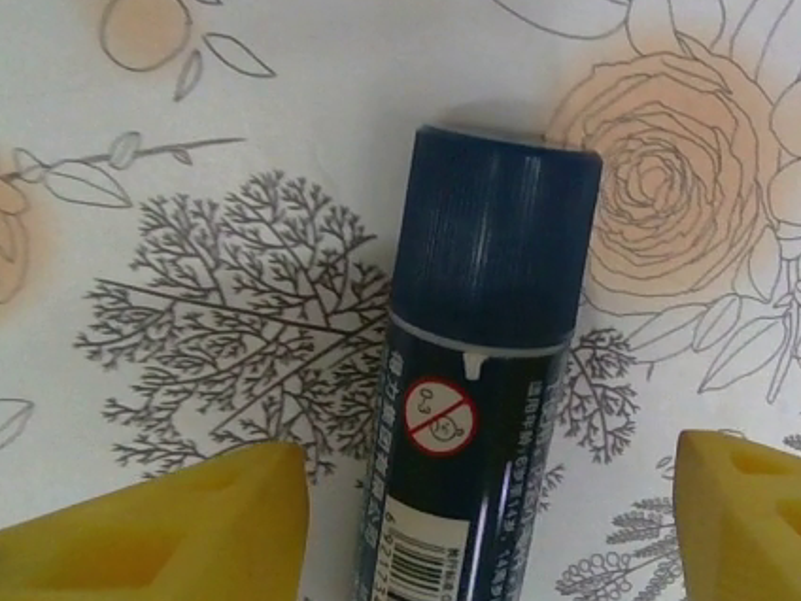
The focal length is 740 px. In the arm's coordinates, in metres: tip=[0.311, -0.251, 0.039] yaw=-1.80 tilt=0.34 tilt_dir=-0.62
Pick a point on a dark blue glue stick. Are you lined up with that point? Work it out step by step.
Dark blue glue stick: pixel (477, 373)
Spot straight below the gripper: (481, 459)
Gap right in the image ≈ -0.001 m
Gap up in the image ≈ 0.012 m
Image right, in the arm's axes = (cos(yaw), sin(yaw)) = (cos(-1.80), sin(-1.80)) = (-0.227, -0.974)
Image up, in the arm's axes = (-sin(yaw), cos(yaw)) = (0.974, -0.227)
Move = gap right * image right + gap up * image up = -0.001 * (-0.227, -0.974) + 0.012 * (0.974, -0.227) = (0.012, -0.002) m
New position = tip + move = (0.311, -0.251) + (0.012, -0.002) = (0.323, -0.253) m
Length of the move = sqrt(0.012^2 + (-0.002)^2) = 0.012 m
Lined up (within 0.02 m)? 0.012 < 0.02, so yes
